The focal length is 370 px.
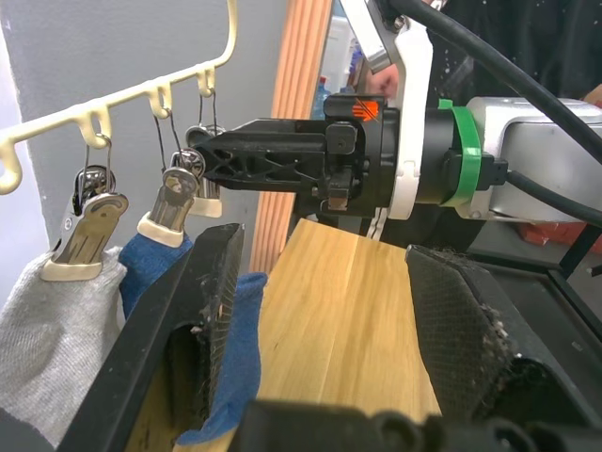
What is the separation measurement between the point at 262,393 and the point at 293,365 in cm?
4.4

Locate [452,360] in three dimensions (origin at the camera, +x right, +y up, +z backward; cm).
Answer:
(3.1, -2.7, -7.4)

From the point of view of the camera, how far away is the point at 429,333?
8.7 centimetres

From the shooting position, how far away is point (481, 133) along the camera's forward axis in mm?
151

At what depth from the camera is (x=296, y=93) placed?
67.8 cm

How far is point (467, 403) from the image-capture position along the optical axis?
68 mm

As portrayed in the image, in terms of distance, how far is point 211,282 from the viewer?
0.228 ft

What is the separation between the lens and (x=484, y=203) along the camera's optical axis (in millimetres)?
162

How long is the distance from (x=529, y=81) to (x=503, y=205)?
0.059m

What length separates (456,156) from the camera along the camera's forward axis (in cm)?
14.8

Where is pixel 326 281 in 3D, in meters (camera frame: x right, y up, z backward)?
(0.038, -0.075, -0.517)

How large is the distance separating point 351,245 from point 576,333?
0.451m

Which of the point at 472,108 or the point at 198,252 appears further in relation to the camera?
the point at 472,108

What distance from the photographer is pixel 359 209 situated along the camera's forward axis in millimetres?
165

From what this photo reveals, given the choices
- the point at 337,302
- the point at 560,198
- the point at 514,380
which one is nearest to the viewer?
the point at 514,380

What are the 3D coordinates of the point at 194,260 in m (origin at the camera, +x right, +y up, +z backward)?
(-0.021, -0.007, -0.076)

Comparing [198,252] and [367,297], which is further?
[367,297]

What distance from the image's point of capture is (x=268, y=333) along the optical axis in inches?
16.91

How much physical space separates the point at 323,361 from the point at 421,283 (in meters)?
0.334

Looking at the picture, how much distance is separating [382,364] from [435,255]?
346mm

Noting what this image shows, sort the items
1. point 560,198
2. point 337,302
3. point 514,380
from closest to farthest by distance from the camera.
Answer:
point 514,380
point 560,198
point 337,302

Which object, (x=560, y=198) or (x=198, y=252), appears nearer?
(x=198, y=252)

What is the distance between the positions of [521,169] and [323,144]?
0.083 metres
